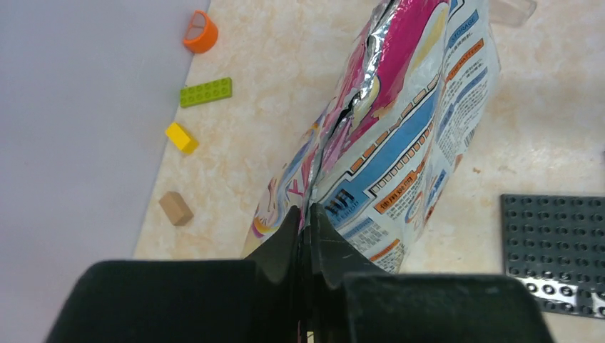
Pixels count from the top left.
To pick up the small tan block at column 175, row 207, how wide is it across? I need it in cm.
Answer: 3.3 cm
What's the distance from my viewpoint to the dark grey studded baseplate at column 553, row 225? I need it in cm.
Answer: 34.2 cm
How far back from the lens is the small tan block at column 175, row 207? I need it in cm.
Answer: 47.1 cm
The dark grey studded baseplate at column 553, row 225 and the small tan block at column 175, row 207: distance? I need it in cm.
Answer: 49.6 cm
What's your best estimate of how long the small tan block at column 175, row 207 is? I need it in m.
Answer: 0.055 m
